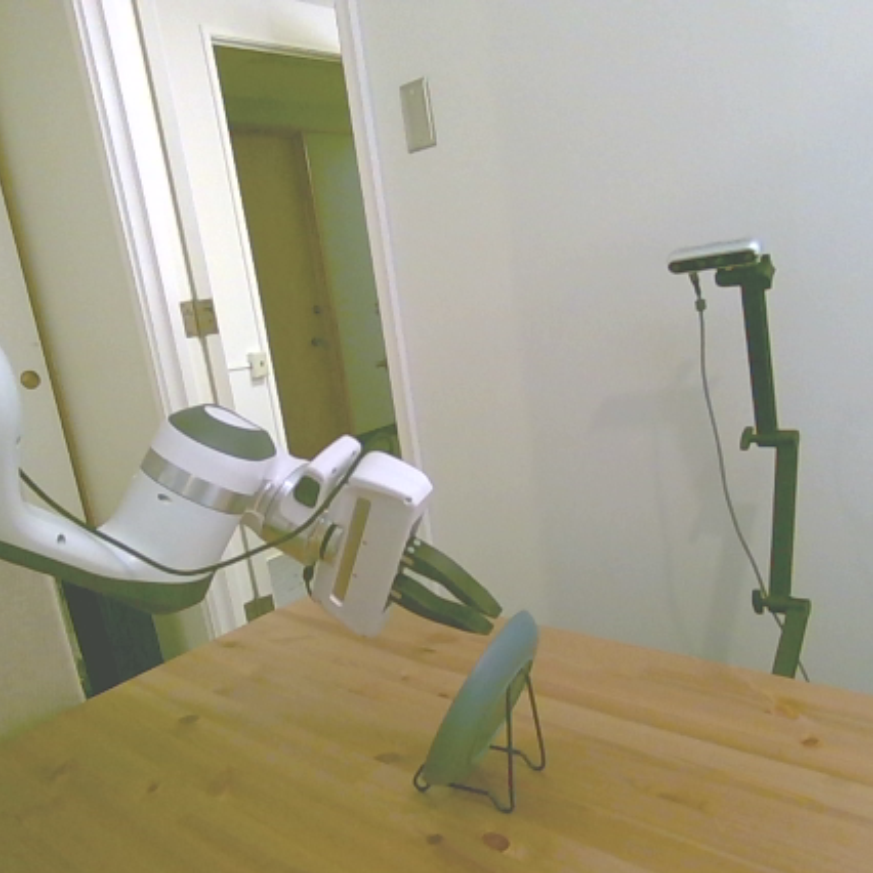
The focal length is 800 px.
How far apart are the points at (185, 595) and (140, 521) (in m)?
0.072
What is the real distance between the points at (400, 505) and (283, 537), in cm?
12.4
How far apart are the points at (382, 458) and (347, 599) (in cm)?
15.9
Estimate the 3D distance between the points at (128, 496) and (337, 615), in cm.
23.4
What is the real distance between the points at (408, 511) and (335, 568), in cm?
12.4
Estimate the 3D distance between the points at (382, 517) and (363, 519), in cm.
2.1
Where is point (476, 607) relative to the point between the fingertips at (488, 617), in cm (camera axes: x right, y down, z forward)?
-1.2, -1.1, -1.5
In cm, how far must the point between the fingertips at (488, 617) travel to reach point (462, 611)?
2.5
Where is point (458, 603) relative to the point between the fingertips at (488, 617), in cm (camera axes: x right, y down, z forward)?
-2.8, -1.4, -0.7
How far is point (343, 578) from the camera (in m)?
0.768
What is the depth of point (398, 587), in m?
0.746
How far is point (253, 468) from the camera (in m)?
0.671
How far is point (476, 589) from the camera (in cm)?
72.8
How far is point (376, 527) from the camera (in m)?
0.709
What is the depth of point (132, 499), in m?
0.659
